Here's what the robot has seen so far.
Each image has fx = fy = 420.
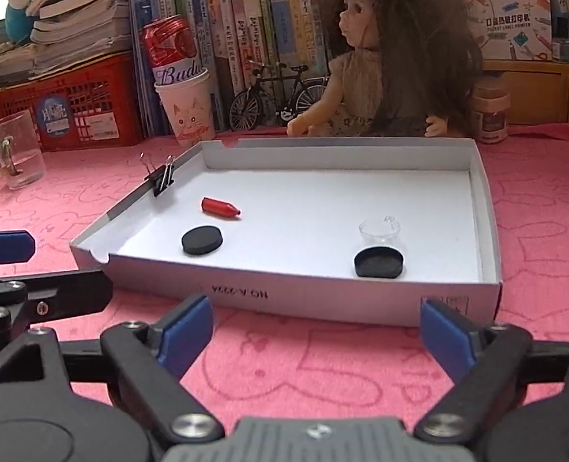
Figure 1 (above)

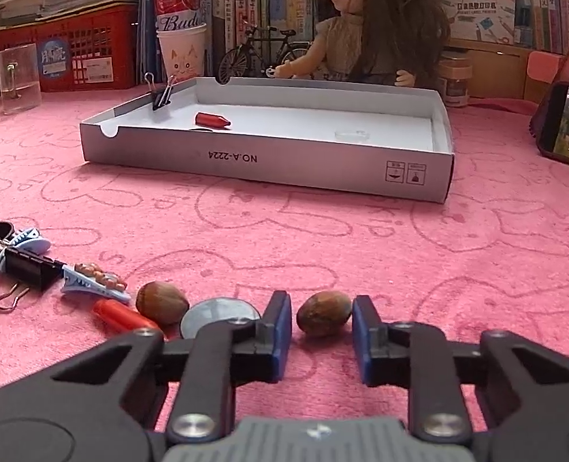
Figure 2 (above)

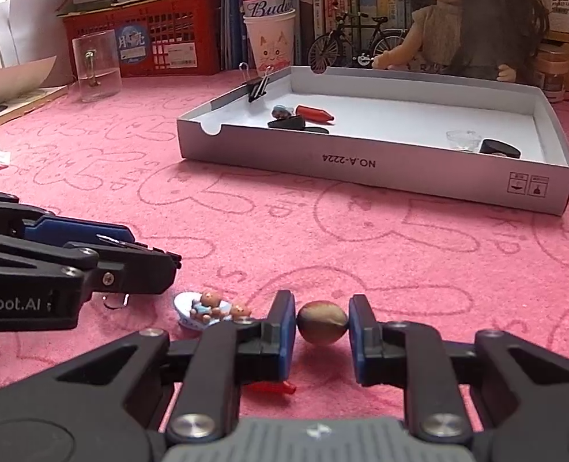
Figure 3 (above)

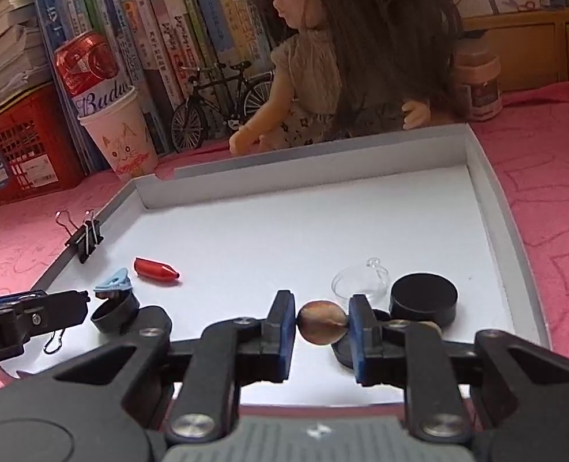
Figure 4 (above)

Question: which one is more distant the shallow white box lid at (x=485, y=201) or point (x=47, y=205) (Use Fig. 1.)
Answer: Between the shallow white box lid at (x=485, y=201) and point (x=47, y=205), the more distant from the lens is point (x=47, y=205).

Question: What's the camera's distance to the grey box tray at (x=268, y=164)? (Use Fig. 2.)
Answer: In camera coordinates, the grey box tray at (x=268, y=164) has a depth of 29.9 cm.

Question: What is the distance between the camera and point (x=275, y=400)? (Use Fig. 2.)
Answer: In camera coordinates, point (x=275, y=400) has a depth of 14.7 cm.

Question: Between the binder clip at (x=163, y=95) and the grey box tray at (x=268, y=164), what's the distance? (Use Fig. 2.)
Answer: The direct distance between the binder clip at (x=163, y=95) and the grey box tray at (x=268, y=164) works out to 22.0 cm.

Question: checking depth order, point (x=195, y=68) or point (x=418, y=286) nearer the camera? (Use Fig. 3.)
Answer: When point (x=195, y=68) and point (x=418, y=286) are compared by distance to the camera, the closer is point (x=418, y=286).

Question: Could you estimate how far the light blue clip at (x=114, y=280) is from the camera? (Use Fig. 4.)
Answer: Seen from the camera, the light blue clip at (x=114, y=280) lies at a depth of 28.2 cm.

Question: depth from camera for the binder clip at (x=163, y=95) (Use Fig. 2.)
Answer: In camera coordinates, the binder clip at (x=163, y=95) has a depth of 44.8 cm.

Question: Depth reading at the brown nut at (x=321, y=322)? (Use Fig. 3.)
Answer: The image puts the brown nut at (x=321, y=322) at a depth of 14.5 cm.

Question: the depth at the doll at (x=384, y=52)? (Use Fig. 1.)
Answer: The range from the camera to the doll at (x=384, y=52) is 41.2 cm.

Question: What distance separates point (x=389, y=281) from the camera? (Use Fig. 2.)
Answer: Measured from the camera, point (x=389, y=281) is 20.7 cm away.

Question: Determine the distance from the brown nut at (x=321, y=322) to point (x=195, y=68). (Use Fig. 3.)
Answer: Between the brown nut at (x=321, y=322) and point (x=195, y=68), the distance is 65.1 cm.

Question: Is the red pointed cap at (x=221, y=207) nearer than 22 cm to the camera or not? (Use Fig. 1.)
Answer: No

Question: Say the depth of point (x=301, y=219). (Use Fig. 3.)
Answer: Point (x=301, y=219) is at a depth of 26.4 cm.

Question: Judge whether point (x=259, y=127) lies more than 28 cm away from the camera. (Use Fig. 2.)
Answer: Yes

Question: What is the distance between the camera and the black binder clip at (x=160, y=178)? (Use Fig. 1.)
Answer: Looking through the camera, the black binder clip at (x=160, y=178) is about 41.3 cm away.

